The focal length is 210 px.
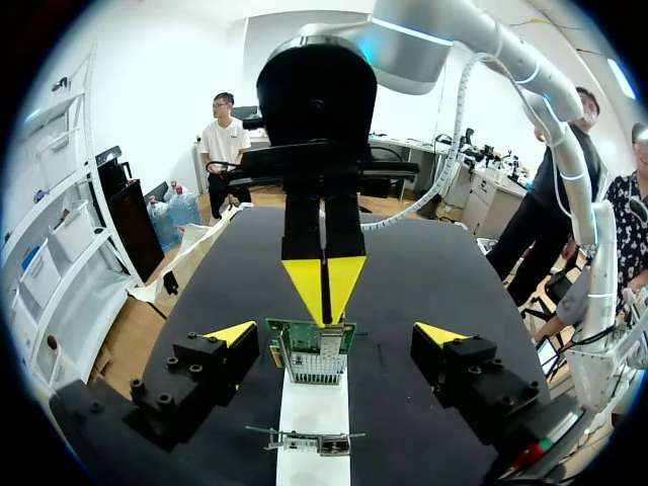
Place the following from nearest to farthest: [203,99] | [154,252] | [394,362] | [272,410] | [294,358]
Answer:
1. [294,358]
2. [272,410]
3. [394,362]
4. [154,252]
5. [203,99]

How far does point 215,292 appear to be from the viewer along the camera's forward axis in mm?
332

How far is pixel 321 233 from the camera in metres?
0.496

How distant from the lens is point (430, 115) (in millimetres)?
2163

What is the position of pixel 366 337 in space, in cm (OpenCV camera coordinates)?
(4.8, 13.3, 29.4)

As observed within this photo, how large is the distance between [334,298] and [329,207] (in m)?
0.055

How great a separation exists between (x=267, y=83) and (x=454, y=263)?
0.494 m

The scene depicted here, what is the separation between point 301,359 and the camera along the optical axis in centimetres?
17.5

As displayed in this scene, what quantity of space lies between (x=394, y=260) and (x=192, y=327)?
1.323ft

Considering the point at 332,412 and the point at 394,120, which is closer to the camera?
the point at 332,412

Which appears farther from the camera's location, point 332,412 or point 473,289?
point 473,289

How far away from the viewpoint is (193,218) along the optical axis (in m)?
1.552

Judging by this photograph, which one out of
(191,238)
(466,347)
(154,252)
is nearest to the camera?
(466,347)

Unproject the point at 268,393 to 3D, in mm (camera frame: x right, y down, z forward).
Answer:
(-82, 183, 214)

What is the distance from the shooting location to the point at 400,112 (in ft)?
7.224

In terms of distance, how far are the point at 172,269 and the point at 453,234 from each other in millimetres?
850

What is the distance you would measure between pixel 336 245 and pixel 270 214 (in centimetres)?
47.6

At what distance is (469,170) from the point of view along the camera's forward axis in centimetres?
164.8

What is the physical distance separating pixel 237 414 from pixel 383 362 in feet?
0.682

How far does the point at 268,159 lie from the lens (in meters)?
0.130

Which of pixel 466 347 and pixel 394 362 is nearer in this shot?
pixel 466 347

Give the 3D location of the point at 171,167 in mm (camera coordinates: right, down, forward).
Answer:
(-1787, -884, 1720)

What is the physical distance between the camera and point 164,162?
5.194ft
